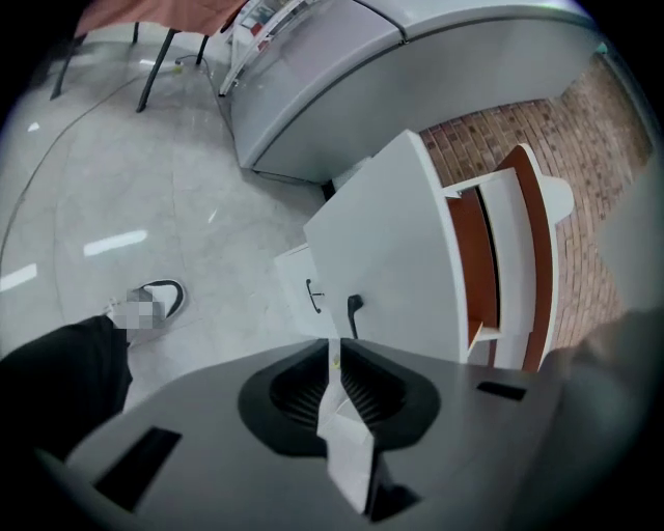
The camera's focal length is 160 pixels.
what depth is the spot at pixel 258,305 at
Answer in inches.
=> 19.8 in.
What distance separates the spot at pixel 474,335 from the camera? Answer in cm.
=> 23.5 cm.
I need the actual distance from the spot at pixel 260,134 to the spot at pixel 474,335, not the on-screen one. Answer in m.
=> 0.746 m.
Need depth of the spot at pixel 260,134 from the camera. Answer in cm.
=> 36.8 cm.
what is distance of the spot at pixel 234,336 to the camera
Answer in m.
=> 0.417 m.
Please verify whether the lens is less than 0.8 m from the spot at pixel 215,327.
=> Yes.
